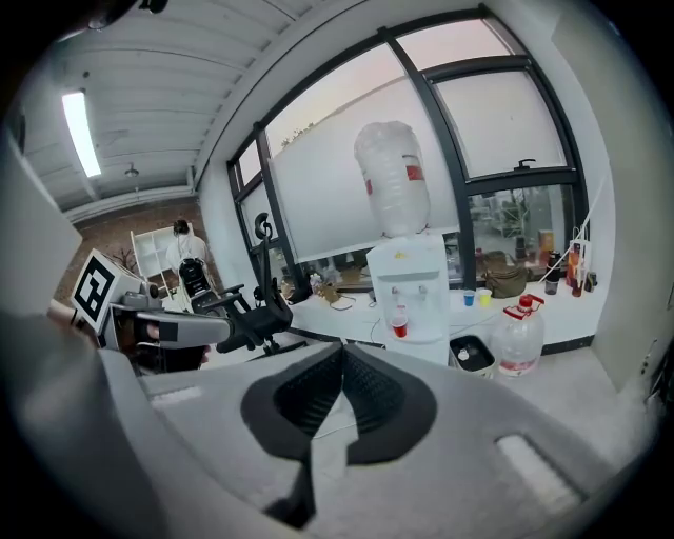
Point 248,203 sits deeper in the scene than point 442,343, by 1.5 metres.
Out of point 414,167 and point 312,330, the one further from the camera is point 312,330.
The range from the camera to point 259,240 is 2.1 metres.
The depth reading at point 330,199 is 1.4 metres.
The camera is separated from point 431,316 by 0.6 metres.
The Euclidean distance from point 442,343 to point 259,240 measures 2.3 metres.
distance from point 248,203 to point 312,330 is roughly 1.9 metres
